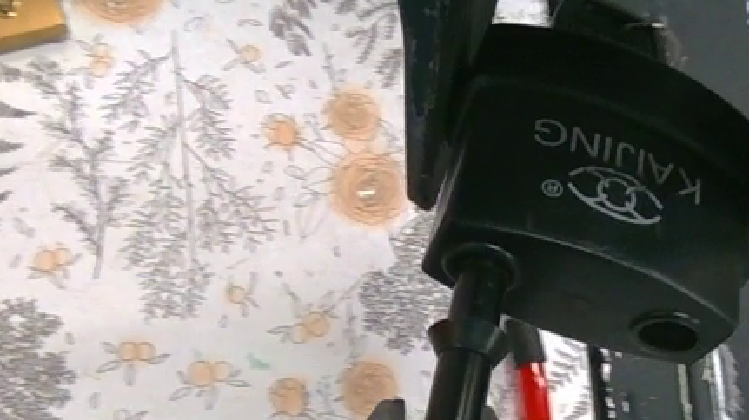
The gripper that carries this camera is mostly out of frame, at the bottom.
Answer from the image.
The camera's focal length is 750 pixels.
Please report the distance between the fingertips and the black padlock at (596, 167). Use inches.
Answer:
2.3 inches
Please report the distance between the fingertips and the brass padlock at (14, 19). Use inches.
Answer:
13.9 inches
